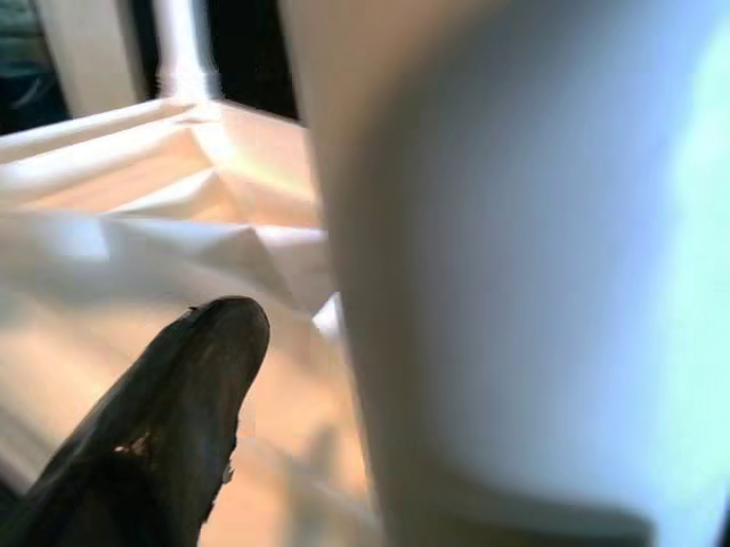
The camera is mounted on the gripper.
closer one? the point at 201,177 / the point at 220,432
point at 220,432

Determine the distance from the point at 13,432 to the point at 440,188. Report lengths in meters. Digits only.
0.218

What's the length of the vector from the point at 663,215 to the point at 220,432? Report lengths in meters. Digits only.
0.065

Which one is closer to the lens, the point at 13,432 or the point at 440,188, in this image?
point at 440,188

